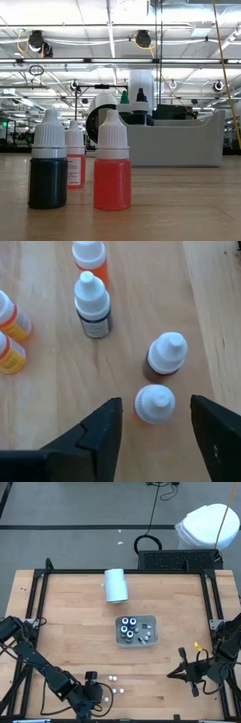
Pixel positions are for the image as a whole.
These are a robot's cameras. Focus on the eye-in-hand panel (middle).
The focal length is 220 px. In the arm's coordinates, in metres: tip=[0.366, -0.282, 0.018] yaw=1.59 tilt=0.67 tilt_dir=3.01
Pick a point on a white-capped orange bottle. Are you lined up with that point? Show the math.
White-capped orange bottle: pixel (154, 403)
Going straight down, the gripper lands at: (154, 402)
Error right in the picture ≈ 0.000 m
Error up in the picture ≈ -0.001 m
Picture right, in the arm's axes = (cos(yaw), sin(yaw)) = (cos(1.59), sin(1.59)) = (-0.019, 1.000)
Picture up, in the arm's axes = (-sin(yaw), cos(yaw)) = (-1.000, -0.019)
Move = error right × picture right + error up × picture up = 0.000 × (-0.019, 1.000) + (-0.001) × (-1.000, -0.019) = (0.001, 0.000) m
Goal = tip + move = (0.366, -0.282) + (0.001, 0.000) = (0.367, -0.282) m
Distance to move = √(0.001² + 0.000²) = 0.001 m
Lined up (within 0.02 m)? 0.001 < 0.02, so yes
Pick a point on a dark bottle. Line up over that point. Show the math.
Dark bottle: pixel (166, 354)
Going straight down, the gripper lands at: (154, 402)
Error right in the picture ≈ 0.001 m
Error up in the picture ≈ 0.017 m
Picture right, in the arm's axes = (cos(yaw), sin(yaw)) = (cos(1.59), sin(1.59)) = (-0.019, 1.000)
Picture up, in the arm's axes = (-sin(yaw), cos(yaw)) = (-1.000, -0.019)
Move = error right × picture right + error up × picture up = 0.001 × (-0.019, 1.000) + 0.017 × (-1.000, -0.019) = (-0.017, 0.001) m
Goal = tip + move = (0.366, -0.282) + (-0.017, 0.001) = (0.349, -0.281) m
Distance to move = √((-0.017)² + 0.001²) = 0.017 m
Lined up before the move (within 0.02 m)? 0.017 < 0.02, so yes
